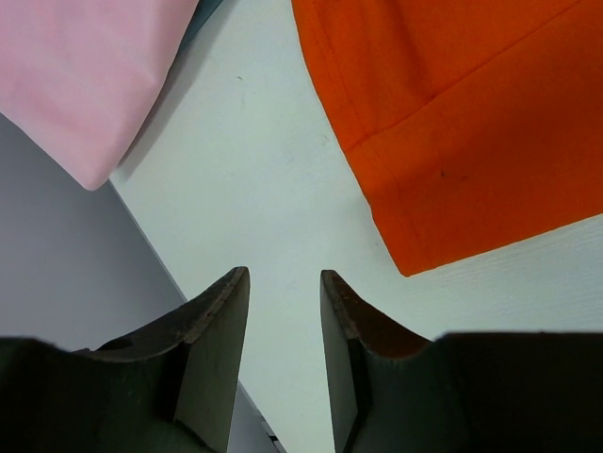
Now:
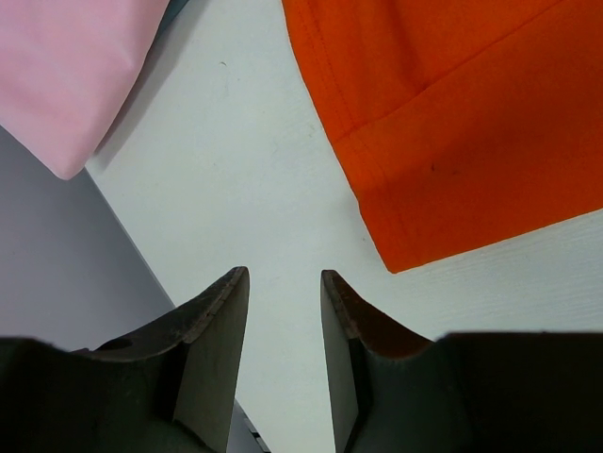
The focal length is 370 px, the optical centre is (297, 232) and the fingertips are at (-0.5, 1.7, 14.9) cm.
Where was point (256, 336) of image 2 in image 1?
[269, 338]
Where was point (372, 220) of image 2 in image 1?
[384, 225]
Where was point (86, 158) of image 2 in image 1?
[110, 169]
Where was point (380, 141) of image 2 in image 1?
[390, 148]
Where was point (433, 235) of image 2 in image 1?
[444, 239]
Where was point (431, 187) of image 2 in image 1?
[441, 192]
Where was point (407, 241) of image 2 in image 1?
[419, 245]
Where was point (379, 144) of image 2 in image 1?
[390, 152]
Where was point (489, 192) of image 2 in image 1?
[498, 197]
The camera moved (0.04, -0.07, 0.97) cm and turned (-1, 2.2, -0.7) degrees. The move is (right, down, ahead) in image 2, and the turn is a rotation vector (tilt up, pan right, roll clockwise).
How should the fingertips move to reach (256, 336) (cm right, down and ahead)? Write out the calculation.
Match in image 1: (269, 338)
Lens distortion: small
With the camera's turn undone = (269, 338) rotated by (1, -2.2, 0.7) degrees = (254, 331)
Disparity in y = 331 - 336 = -5 px, too small to triangulate
Estimated depth ≈ 34.2 cm
Right of the camera = (x - centre x) * depth / focal length = (256 - 297) * 34.2 / 370 = -3.8 cm
Down from the camera = (y - centre y) * depth / focal length = (336 - 232) * 34.2 / 370 = 9.6 cm
Offset = (right, down, depth) - fingertips = (-3.8, 9.6, 34.2) - (-0.5, 1.7, 14.9) = (-3.3, 7.9, 19.3) cm
Between the fingers? no
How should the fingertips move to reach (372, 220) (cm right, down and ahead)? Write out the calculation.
Match in image 1: (384, 225)
Lens distortion: small
With the camera's turn undone = (384, 225) rotated by (1, -2.2, 0.7) degrees = (369, 220)
Disparity in x = 369 - 372 = -3 px, too small to triangulate
Estimated depth ≈ 23.0 cm
Right of the camera = (x - centre x) * depth / focal length = (372 - 297) * 23.0 / 370 = 4.7 cm
Down from the camera = (y - centre y) * depth / focal length = (220 - 232) * 23.0 / 370 = -0.7 cm
Offset = (right, down, depth) - fingertips = (4.7, -0.7, 23.0) - (-0.5, 1.7, 14.9) = (5.2, -2.4, 8.1) cm
Between the fingers? no
